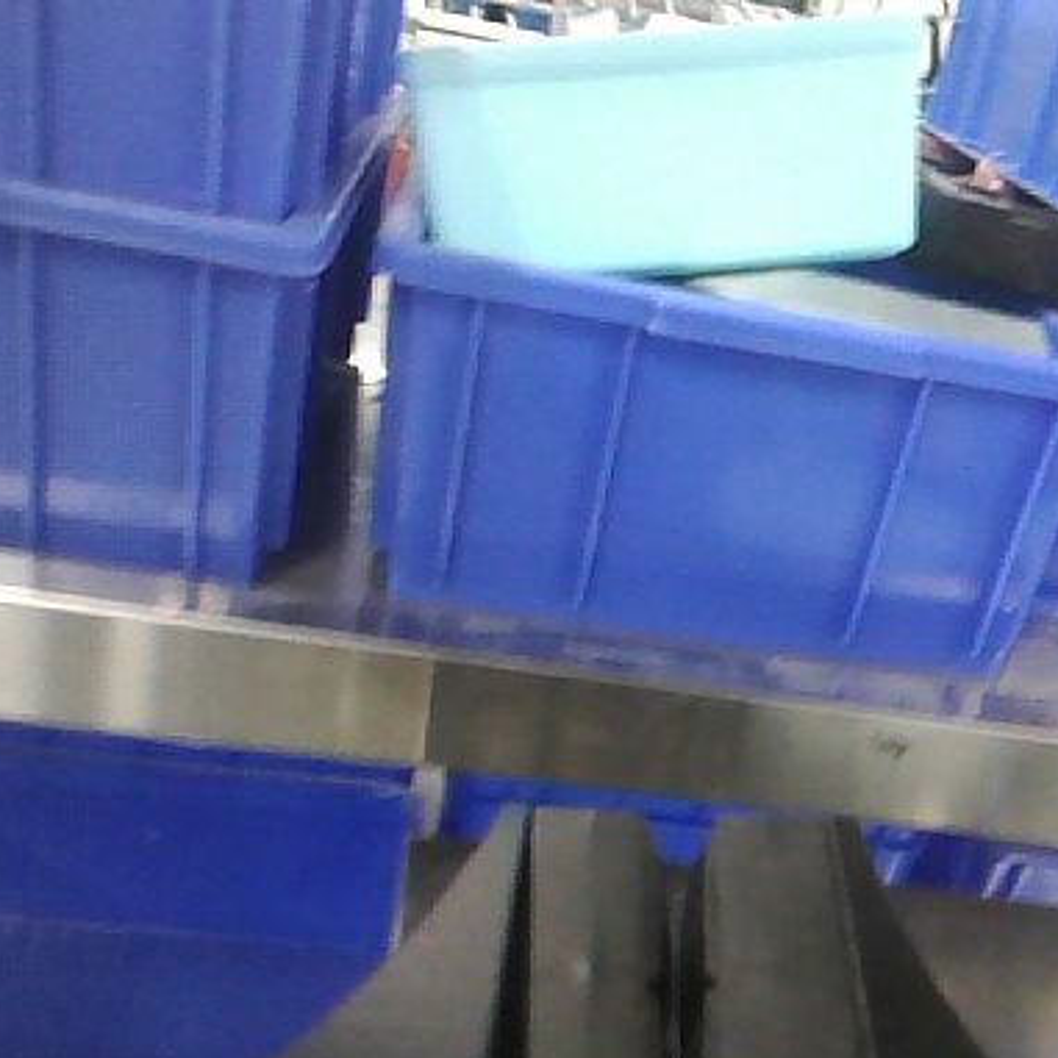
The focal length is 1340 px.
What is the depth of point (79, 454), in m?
0.560
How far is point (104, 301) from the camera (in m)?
0.526
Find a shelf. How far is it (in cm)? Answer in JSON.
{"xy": [609, 728], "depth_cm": 60.0}
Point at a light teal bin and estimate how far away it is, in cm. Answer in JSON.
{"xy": [667, 143], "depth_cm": 57.6}
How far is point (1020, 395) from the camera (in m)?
0.603
